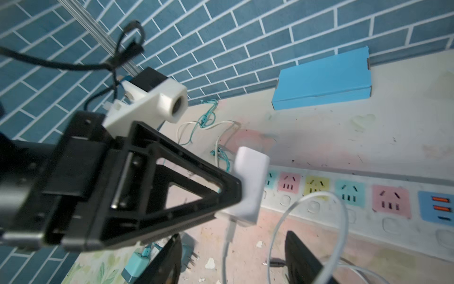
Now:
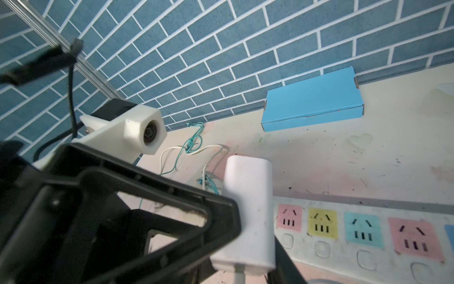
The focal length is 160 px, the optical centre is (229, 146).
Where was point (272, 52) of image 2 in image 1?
[287, 29]
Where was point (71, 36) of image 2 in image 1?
[95, 11]
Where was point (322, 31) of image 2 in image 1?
[340, 8]
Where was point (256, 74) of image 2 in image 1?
[270, 53]
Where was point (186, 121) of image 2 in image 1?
[200, 98]
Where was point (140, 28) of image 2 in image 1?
[159, 3]
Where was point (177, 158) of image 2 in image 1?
[192, 132]
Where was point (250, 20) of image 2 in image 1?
out of view
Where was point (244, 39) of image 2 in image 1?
[260, 16]
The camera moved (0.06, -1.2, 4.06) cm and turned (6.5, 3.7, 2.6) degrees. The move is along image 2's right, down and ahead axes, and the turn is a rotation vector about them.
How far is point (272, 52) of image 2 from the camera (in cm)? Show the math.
In image 1: (287, 29)
Lens distortion: small, but non-square pixels can throw off triangulation
Depth ≈ 39.0 cm
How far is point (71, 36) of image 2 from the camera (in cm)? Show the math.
In image 1: (95, 11)
Lens distortion: small, but non-square pixels can throw off triangulation
Depth ≈ 51.0 cm
